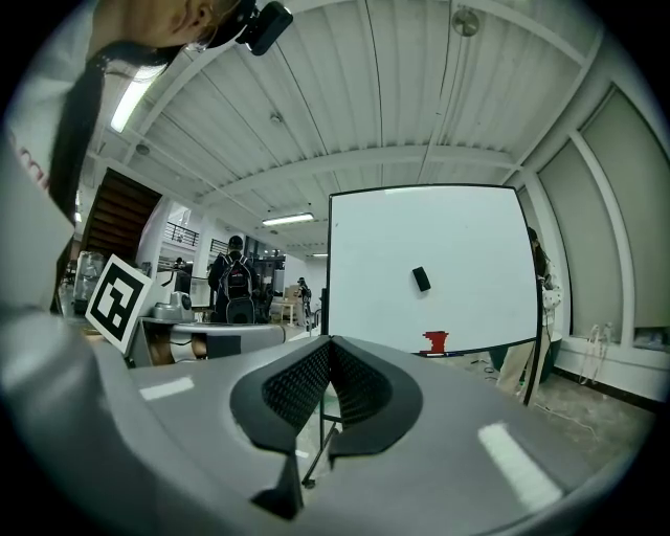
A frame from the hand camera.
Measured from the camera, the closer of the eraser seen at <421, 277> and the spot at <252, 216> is the eraser seen at <421, 277>.
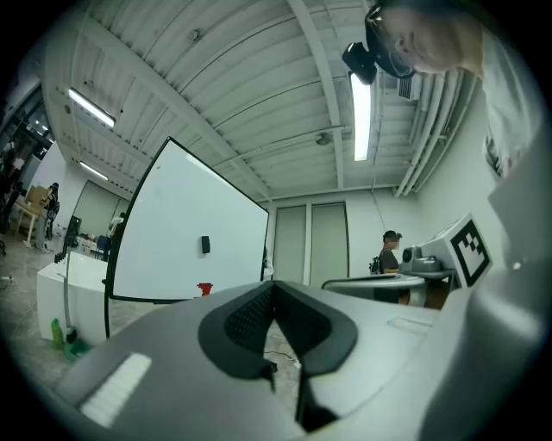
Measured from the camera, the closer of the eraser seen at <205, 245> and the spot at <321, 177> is the eraser seen at <205, 245>.
